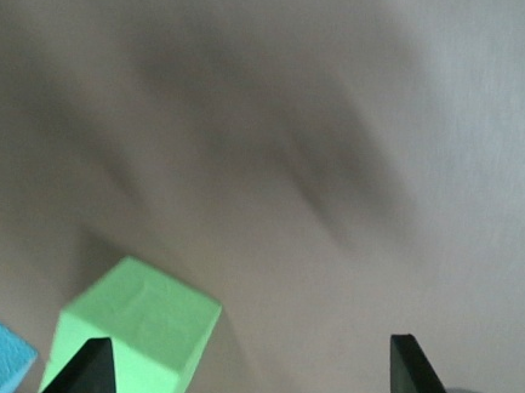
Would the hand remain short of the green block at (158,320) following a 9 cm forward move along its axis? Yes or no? No
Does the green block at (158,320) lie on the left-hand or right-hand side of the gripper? left
